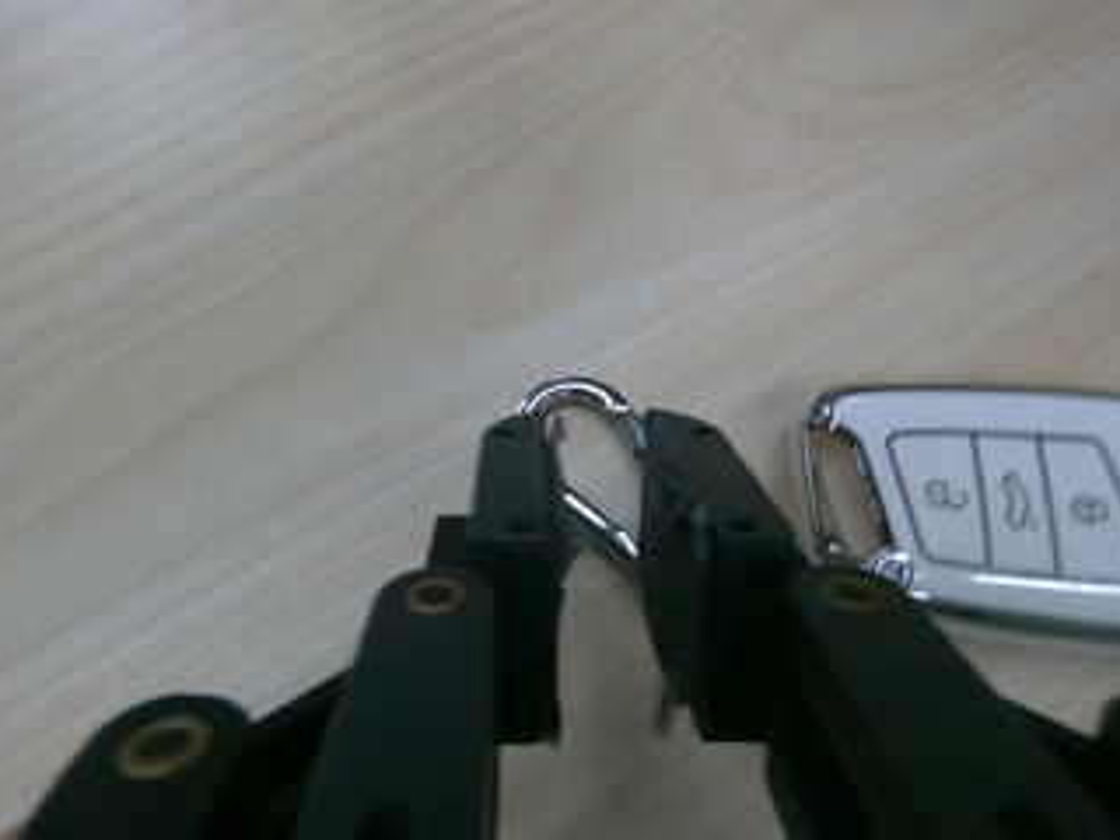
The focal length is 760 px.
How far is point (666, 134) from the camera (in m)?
0.153
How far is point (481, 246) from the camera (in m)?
0.144
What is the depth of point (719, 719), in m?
0.078
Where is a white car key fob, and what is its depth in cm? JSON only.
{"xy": [1037, 502], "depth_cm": 11.2}
